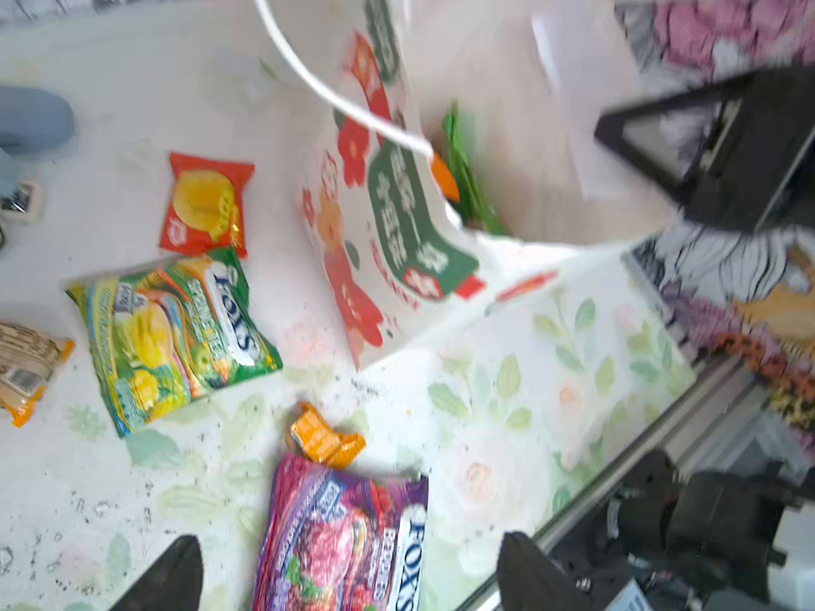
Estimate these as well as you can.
For a person facing the camera, which one is on their right, the green packet located at (176, 339) or the orange packet located at (329, 448)?
the green packet
Suppose the orange packet located at (329, 448) and the red-yellow packet located at (205, 209) swapped spots. In the image, which side of the orange packet located at (329, 448) would the red-yellow packet located at (205, 209) then be on: left or right?
right
Say the red-yellow packet located at (205, 209) is blown leftward. Does it drift toward the edge or the middle of the image?
the edge
In the camera image, with column numbers increasing leftward, does the green packet located at (176, 339) have a smaller or larger column number than the gripper?
larger
